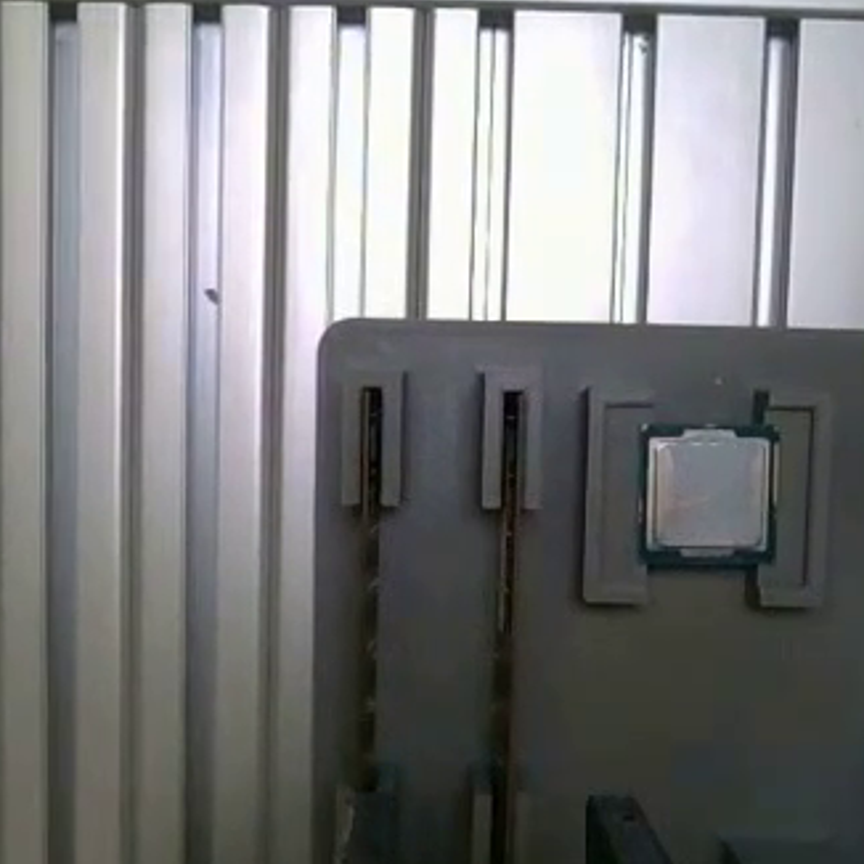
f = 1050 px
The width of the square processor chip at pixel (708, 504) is 3.4 centimeters.
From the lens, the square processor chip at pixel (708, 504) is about 27.5 centimeters away.
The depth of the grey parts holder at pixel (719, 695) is 28.9 centimeters.
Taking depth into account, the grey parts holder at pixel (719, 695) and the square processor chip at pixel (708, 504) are 5.5 centimeters apart.
